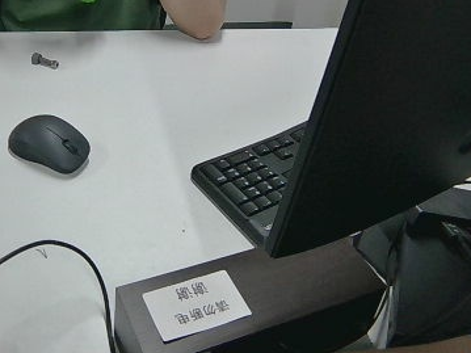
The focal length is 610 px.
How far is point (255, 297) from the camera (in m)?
0.515
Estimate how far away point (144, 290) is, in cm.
51.2
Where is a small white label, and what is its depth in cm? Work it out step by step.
Location: (206, 302)
Opposite edges: (152, 318), (237, 292)
Apparent size = sqrt((237 - 152)^2 + (318 - 292)^2) = 89 px
Actual size: about 7.7 cm
Distance from the camera = focal length * actual size / apparent size = 610 * 7.7 / 89 = 52.8 cm
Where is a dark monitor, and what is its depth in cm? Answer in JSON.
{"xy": [457, 66], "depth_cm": 42.0}
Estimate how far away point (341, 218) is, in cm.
47.2
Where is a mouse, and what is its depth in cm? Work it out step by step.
Location: (45, 141)
Opposite edges: (13, 128), (88, 155)
Apparent size = sqrt((88 - 13)^2 + (155 - 128)^2) = 80 px
Actual size: about 10.0 cm
Distance from the camera = focal length * actual size / apparent size = 610 * 10.0 / 80 = 76.2 cm
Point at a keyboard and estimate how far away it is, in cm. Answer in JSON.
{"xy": [243, 180], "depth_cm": 71.0}
